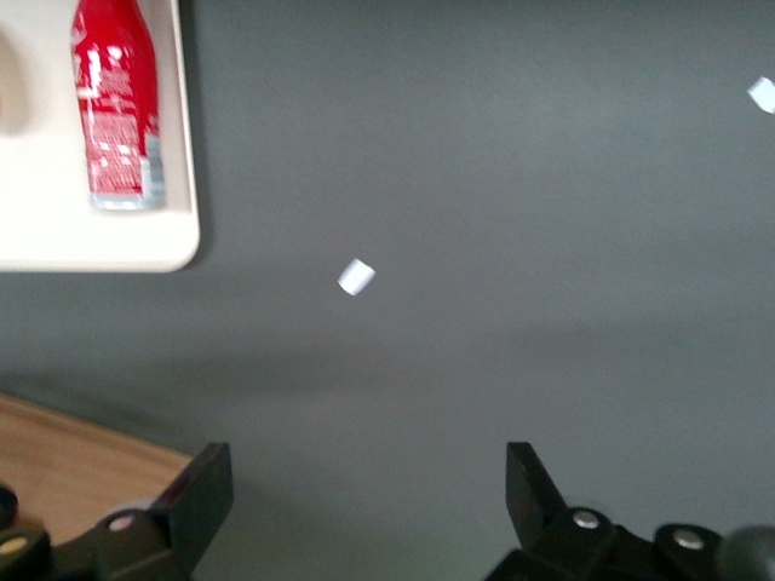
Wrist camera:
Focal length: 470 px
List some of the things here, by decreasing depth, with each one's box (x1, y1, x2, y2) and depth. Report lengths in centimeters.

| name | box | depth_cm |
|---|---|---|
| white paper piece | [338, 258, 375, 295] | 40.8 |
| white tray | [0, 0, 200, 271] | 38.2 |
| brown wooden board | [0, 395, 190, 545] | 37.2 |
| red bottle | [71, 0, 165, 209] | 31.2 |

